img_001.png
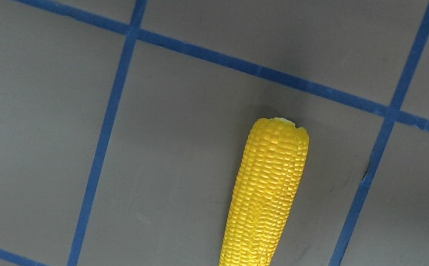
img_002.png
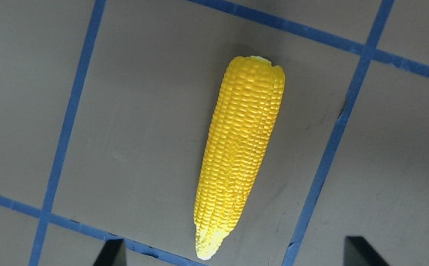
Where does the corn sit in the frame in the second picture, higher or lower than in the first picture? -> higher
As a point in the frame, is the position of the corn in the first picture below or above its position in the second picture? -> below
